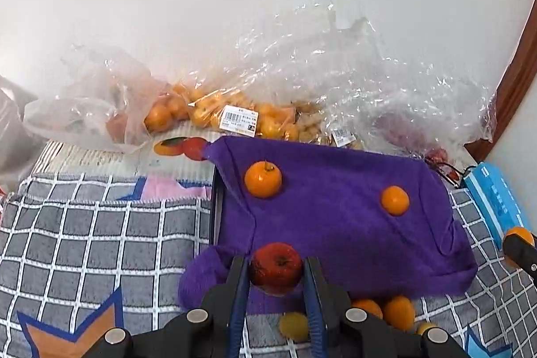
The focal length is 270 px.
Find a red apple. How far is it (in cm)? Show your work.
Position in the image: (275, 267)
Edges: (276, 242), (276, 296)
Size in pixels = 296 - 242 = 54 px
Actual size ≈ 2.4 cm
Distance from the camera = focal length × actual size / size in pixels = 270 × 2.4 / 54 = 12.0 cm
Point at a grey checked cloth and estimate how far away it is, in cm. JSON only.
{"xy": [103, 264], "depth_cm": 23.2}
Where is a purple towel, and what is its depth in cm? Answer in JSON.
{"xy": [337, 224], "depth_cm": 32.3}
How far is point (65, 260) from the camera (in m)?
0.220
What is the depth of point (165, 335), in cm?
6.4
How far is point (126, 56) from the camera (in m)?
0.269
